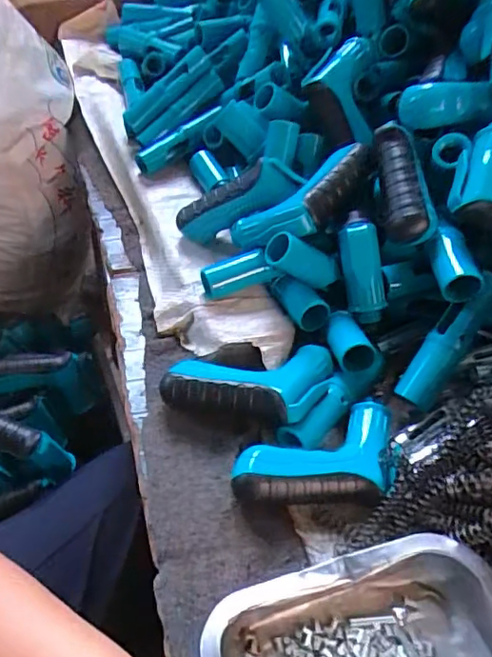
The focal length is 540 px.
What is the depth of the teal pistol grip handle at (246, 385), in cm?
44.6
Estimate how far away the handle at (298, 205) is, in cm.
48.7
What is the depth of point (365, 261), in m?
0.45
